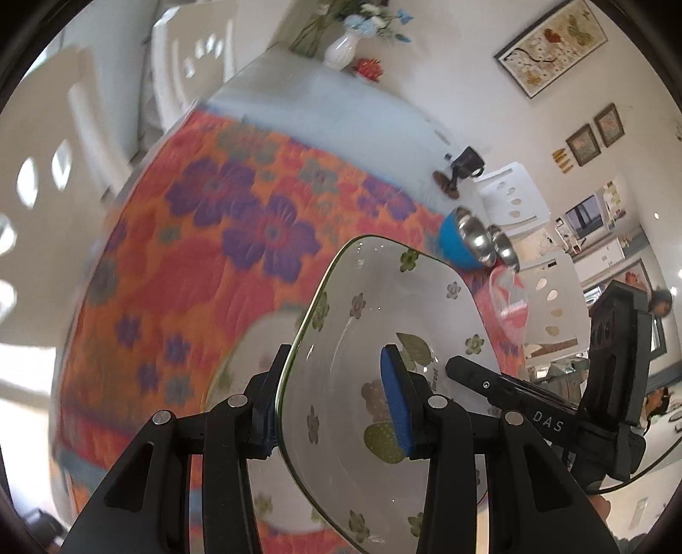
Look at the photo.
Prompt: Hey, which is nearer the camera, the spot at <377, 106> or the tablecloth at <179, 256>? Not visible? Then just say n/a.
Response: I'd say the tablecloth at <179, 256>.

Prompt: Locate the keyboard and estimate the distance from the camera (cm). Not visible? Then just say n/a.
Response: n/a

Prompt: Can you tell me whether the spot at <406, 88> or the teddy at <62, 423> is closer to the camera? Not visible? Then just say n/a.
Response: n/a

